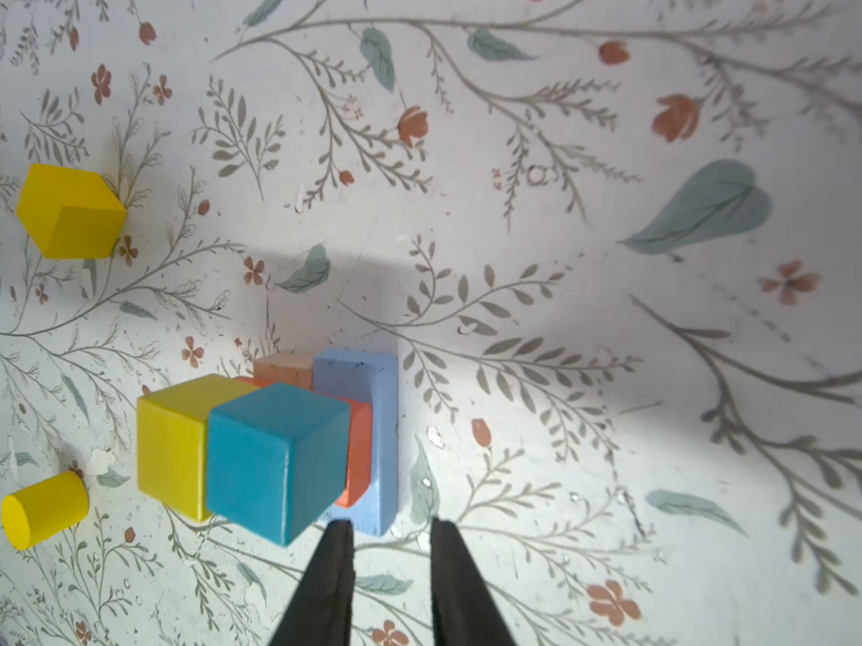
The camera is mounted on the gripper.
<question>Does the light blue block at (279, 433) fail to be farther from the camera than the yellow brick at (69, 207)?</question>
<answer>yes</answer>
<question>Discarding the one that sits lower in the picture, which of the tan block at (287, 366) or the yellow brick at (69, 207) is kept?</question>
<answer>the yellow brick</answer>
<question>Someone behind the camera is looking at the yellow brick at (69, 207). Which way should they turn their head to see the light blue block at (279, 433), right or left?</question>
<answer>right</answer>
<question>Reading the objects left to right like words in a sentence, does the yellow brick at (69, 207) come before or after the tan block at (287, 366)?</question>
<answer>before</answer>
<question>The tan block at (287, 366) should sit in the middle of the final image. Adding canvas is not allowed, only trimming: which side, right or left?</question>
<answer>right</answer>
